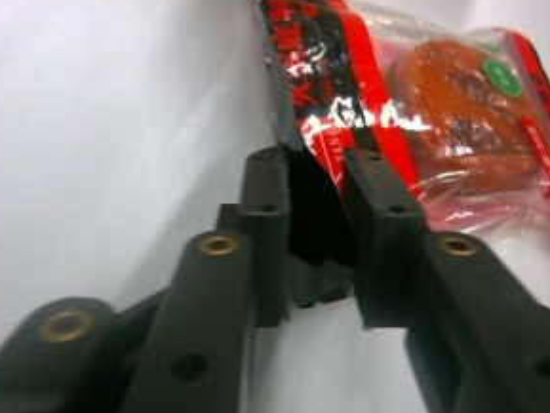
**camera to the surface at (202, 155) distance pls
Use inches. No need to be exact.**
Depth: 5 in.

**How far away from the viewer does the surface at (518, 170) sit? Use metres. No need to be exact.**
The depth is 0.13 m.

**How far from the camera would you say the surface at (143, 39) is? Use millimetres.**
126 mm from the camera.

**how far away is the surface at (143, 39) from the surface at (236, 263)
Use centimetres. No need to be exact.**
Roughly 9 cm in a straight line.

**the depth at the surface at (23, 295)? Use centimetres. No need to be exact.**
That's 9 cm.

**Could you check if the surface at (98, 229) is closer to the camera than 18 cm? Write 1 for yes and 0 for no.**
1

